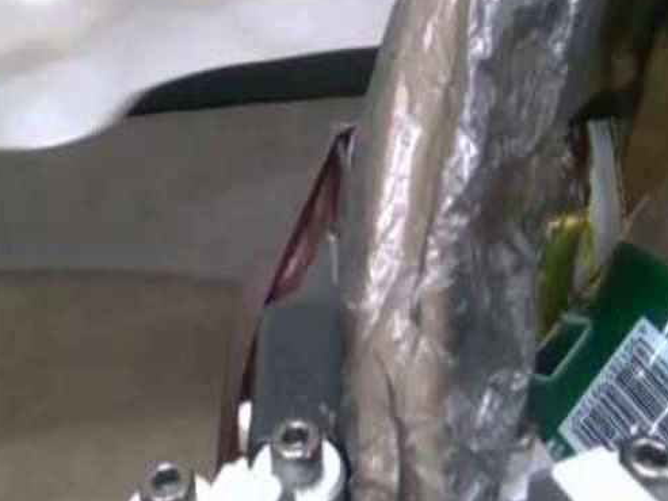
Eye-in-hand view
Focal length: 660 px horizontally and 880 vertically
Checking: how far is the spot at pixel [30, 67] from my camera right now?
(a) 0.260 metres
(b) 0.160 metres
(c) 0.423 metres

(a) 0.260 metres

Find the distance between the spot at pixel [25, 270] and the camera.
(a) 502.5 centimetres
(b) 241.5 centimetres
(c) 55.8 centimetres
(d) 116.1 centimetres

(c) 55.8 centimetres

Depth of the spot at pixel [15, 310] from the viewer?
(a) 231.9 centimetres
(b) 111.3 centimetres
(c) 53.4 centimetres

(c) 53.4 centimetres

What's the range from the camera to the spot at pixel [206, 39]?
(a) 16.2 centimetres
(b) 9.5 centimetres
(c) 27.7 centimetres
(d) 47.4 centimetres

(c) 27.7 centimetres

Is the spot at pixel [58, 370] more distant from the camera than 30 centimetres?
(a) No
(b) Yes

(b) Yes

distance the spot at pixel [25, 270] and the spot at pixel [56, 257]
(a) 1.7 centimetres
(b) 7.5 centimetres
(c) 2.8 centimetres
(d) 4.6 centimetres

(c) 2.8 centimetres

